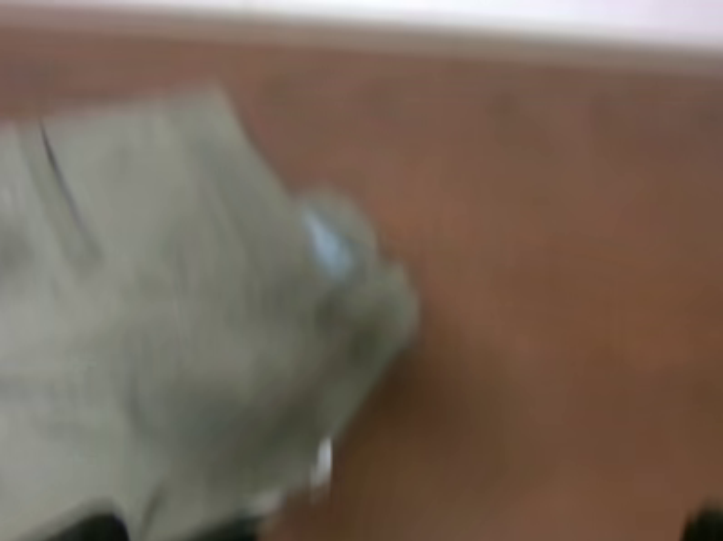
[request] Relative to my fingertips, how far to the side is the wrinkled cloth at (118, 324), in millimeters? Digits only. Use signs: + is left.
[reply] +123
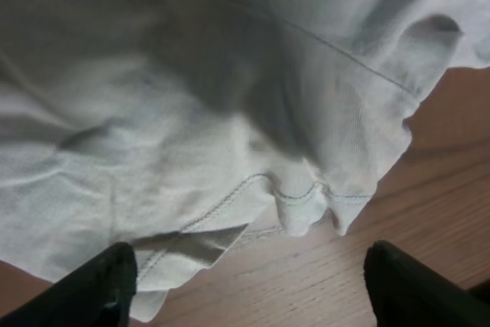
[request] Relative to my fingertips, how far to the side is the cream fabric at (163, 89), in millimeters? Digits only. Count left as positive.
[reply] +29
